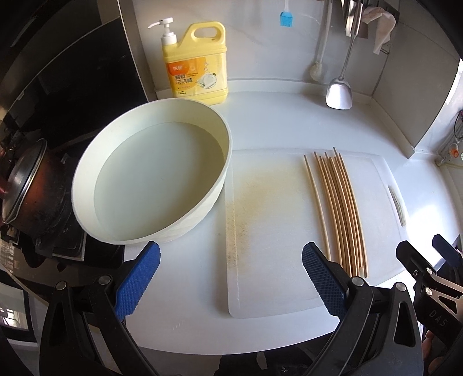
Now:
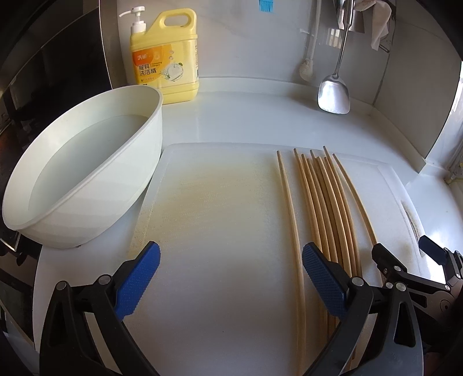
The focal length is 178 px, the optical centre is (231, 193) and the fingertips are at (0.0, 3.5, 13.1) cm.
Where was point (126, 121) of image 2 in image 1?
[176, 129]
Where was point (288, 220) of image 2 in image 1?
[318, 216]
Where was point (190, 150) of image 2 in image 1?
[244, 156]
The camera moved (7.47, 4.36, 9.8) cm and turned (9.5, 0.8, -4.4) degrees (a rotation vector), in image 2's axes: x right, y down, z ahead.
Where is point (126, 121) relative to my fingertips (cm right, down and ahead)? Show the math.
Match in image 1: (176, 129)
Lens distortion: too large to triangulate
Estimated depth ≈ 24.9 cm
Right of the camera ≈ -18.3 cm
Down from the camera ≈ -12.6 cm
From the fingertips = (right, down, depth) − fingertips = (-18.3, -12.6, 24.9) − (0.0, 3.5, 13.1) = (-18.3, -16.1, 11.8) cm
If I closed now, would that point be between the fingertips? no
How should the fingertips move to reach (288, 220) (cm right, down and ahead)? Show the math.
Match in image 1: (318, 216)
Lens distortion: too large to triangulate
Estimated depth ≈ 15.7 cm
Right of the camera ≈ 5.2 cm
Down from the camera ≈ 2.5 cm
From the fingertips = (right, down, depth) − fingertips = (5.2, 2.5, 15.7) − (0.0, 3.5, 13.1) = (5.2, -1.0, 2.6) cm
If I closed now, would that point be between the fingertips? no
